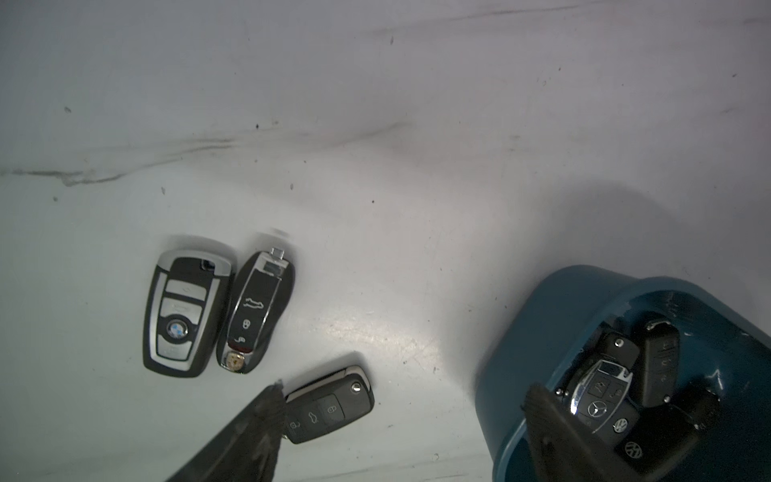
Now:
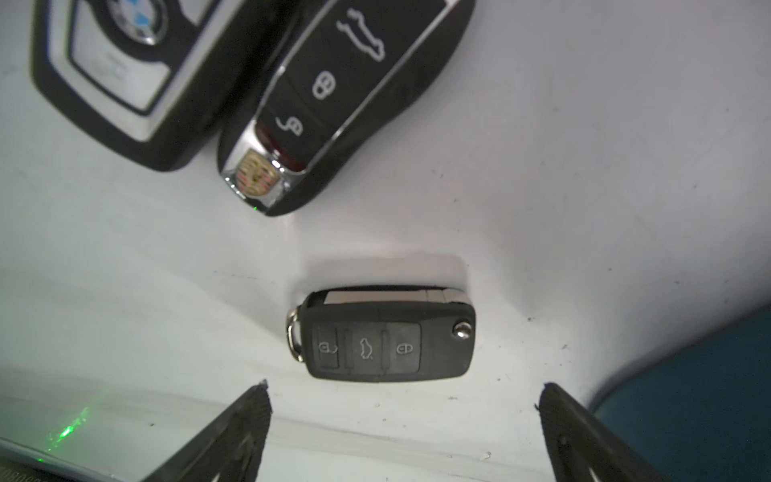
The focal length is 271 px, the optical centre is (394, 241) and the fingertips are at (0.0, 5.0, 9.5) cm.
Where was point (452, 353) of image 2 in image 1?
[357, 400]
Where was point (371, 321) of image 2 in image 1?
[309, 402]
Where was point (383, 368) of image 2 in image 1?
[326, 424]
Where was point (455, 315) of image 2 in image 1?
[350, 381]
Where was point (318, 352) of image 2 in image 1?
[291, 429]
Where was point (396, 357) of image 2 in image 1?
[330, 415]
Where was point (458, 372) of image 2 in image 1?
[366, 409]
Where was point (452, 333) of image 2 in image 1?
[352, 391]
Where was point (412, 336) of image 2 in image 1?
[332, 401]
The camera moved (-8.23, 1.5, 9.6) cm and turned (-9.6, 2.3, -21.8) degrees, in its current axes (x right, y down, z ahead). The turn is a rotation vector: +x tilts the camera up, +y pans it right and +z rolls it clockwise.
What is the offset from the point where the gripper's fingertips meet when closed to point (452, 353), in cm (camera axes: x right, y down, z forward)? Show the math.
In image 1: (357, 400)
Lens distortion: small
With the camera's turn undone = (357, 400) rotated by (9.6, -2.3, 21.8) degrees = (304, 321)
Disparity in x = 304 - 452 = -148 px
Pixels from centre = 304 - 394 = -90 px
Depth = (focal length * move right - pixels from centre * move ahead) / disparity = (271 * (-8.23) - (-90) * 9.6) / (-148) = (-2230.33 - (-864)) / (-148) = -1366.33 / (-148) = 9.2 cm
Right of the camera: about 2.0 cm
Down from the camera: about 3.6 cm
Offset = (right, down, depth) - fingertips = (2.0, 3.6, 9.2) - (0.0, 5.0, 9.5) = (2.0, -1.4, -0.3) cm
Would the fingertips close on that exact spot? maybe
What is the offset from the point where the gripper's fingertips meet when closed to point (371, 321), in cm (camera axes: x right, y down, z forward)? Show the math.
In image 1: (309, 402)
Lens distortion: small
With the camera's turn undone = (309, 402) rotated by (9.6, -2.3, 21.8) degrees = (260, 307)
Disparity in x = 260 - 371 = -111 px
Pixels from centre = 260 - 394 = -134 px
Depth = (focal length * move right - pixels from centre * move ahead) / disparity = (271 * (-8.23) - (-134) * 9.6) / (-111) = (-2230.33 - (-1286.4)) / (-111) = -943.93 / (-111) = 8.5 cm
Right of the camera: about -0.7 cm
Down from the camera: about 2.3 cm
Offset = (right, down, depth) - fingertips = (-0.7, 2.3, 8.5) - (0.0, 5.0, 9.5) = (-0.7, -2.7, -1.0) cm
Would the fingertips close on that exact spot? no
